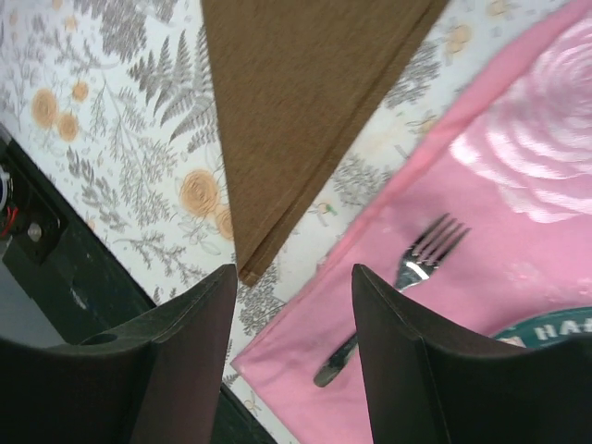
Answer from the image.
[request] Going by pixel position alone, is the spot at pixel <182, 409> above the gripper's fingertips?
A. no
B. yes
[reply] A
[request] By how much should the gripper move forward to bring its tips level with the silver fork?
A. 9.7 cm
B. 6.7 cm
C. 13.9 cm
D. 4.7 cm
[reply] B
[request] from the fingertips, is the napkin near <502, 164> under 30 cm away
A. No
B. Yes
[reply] B
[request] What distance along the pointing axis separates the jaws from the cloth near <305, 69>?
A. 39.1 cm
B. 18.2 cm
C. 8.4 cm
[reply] B
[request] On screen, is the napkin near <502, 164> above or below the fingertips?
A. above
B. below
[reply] A
